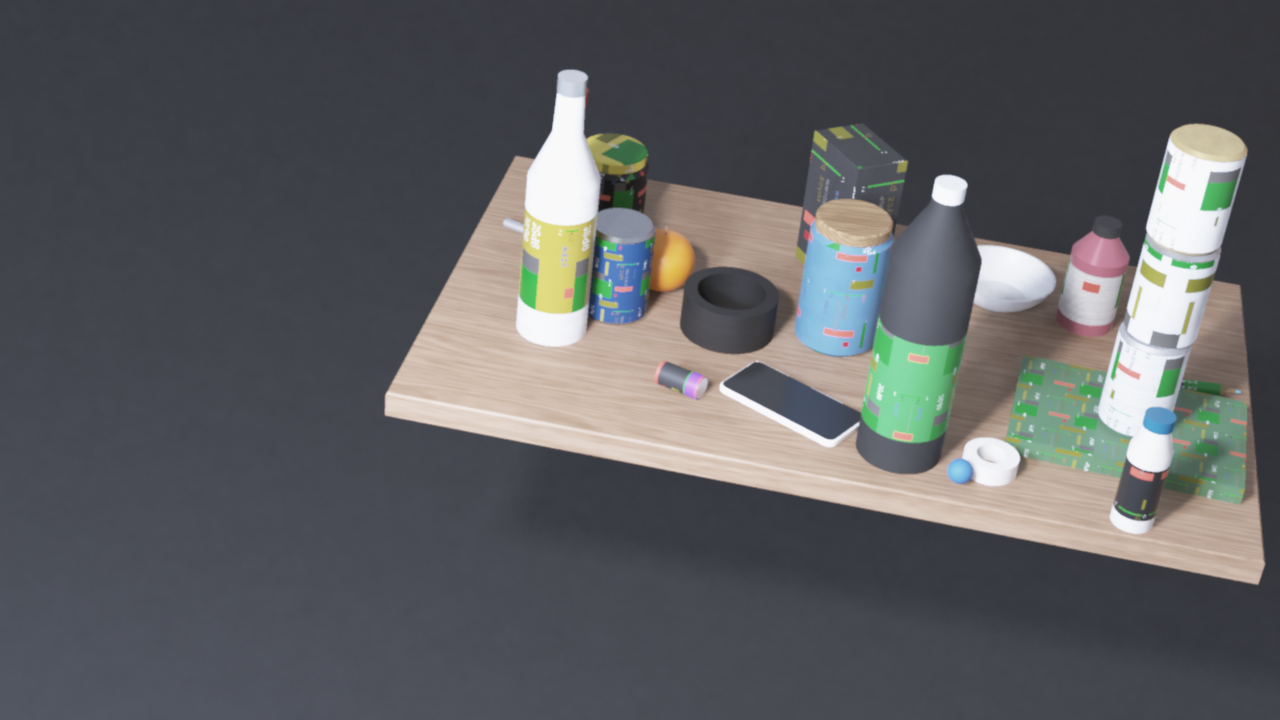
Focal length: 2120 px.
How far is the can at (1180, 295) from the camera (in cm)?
206.3
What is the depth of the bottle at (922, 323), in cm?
204.9
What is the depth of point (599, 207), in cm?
245.9
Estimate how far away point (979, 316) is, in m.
2.411
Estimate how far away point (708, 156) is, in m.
4.038
